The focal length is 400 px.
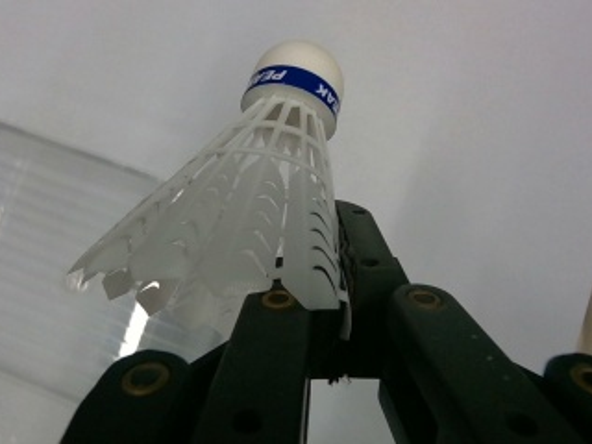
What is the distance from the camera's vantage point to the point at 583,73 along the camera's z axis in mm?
267

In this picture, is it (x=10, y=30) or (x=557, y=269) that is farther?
(x=10, y=30)

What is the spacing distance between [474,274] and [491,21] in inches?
6.79

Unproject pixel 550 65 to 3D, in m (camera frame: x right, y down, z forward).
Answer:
(0.170, -0.104, 0.269)

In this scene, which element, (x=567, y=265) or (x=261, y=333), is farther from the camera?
(x=567, y=265)

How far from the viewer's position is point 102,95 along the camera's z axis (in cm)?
28.0

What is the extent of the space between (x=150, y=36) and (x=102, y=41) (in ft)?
0.12

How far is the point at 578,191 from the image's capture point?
0.26 m

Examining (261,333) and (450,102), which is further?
(450,102)

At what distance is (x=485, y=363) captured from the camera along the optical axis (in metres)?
0.06

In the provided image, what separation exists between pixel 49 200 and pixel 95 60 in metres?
0.10

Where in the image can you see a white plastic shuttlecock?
(239,213)

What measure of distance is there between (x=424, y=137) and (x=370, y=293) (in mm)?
211

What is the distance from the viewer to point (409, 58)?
0.27m

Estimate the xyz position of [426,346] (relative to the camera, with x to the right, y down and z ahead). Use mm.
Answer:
(20, 19, 62)

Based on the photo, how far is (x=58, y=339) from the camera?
10.30 inches

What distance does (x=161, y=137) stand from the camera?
0.27m

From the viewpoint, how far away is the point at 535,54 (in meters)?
0.27
